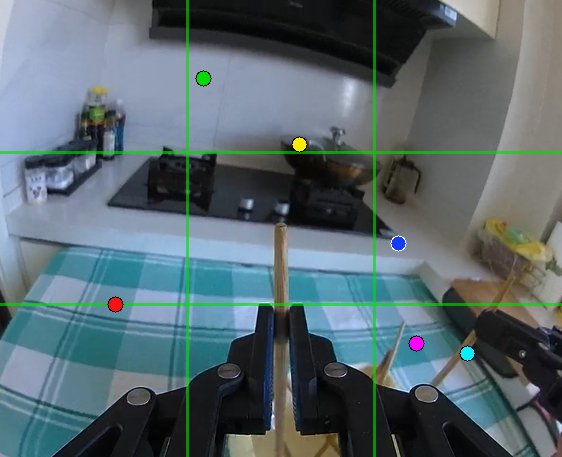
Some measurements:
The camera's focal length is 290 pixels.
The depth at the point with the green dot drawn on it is 91.4 cm.
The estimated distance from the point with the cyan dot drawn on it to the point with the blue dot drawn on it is 35.4 cm.
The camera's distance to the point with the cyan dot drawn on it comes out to 47.0 cm.
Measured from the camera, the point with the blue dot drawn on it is 74.6 cm away.
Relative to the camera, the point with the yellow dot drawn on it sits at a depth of 78.3 cm.
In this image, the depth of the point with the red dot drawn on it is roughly 41.7 cm.
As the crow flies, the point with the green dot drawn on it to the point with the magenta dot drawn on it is 101.3 cm.
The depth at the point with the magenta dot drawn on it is 48.8 cm.
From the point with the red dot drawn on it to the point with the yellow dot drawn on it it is 60.5 cm.
